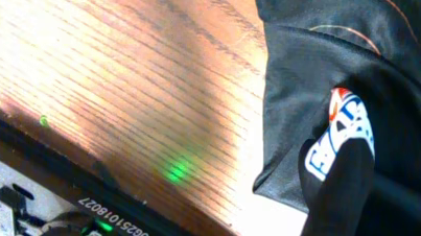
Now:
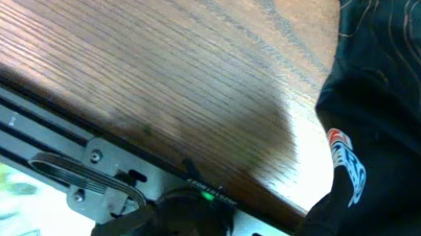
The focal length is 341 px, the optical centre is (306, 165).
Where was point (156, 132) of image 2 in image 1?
[55, 126]
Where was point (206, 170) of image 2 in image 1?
[123, 179]
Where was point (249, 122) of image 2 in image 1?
[156, 118]
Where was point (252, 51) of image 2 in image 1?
[132, 1]
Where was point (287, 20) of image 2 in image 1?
out of view
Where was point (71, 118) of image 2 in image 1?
out of view
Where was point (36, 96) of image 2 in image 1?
out of view
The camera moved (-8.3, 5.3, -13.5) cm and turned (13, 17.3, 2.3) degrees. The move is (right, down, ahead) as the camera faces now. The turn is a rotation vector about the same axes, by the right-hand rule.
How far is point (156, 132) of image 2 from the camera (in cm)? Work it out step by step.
Match in image 1: (55, 126)
Lens distortion: small
With the camera's turn undone = (55, 126) rotated by (-13, -17.3, -2.3) degrees = (-159, 221)
Parallax in x = -159 - 156 = -315 px
Pixels from centre = -159 - 306 = -465 px
Depth = (focal length · move right - pixels from centre · move ahead) / parallax = (341 · (-8.3) - (-465) · (-13.5)) / (-315) = (-2830.3 - 6277.5) / (-315) = -9107.8 / (-315) = 28.9 cm
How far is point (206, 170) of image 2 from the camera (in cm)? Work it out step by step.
Match in image 1: (123, 179)
Lens distortion: small
With the camera's turn undone = (123, 179) rotated by (-13, -17.3, -2.3) degrees = (-53, 286)
Parallax in x = -53 - 206 = -259 px
Pixels from centre = -53 - 306 = -359 px
Depth = (focal length · move right - pixels from centre · move ahead) / parallax = (341 · (-8.3) - (-359) · (-13.5)) / (-259) = (-2830.3 - 4846.5) / (-259) = -7676.8 / (-259) = 29.6 cm
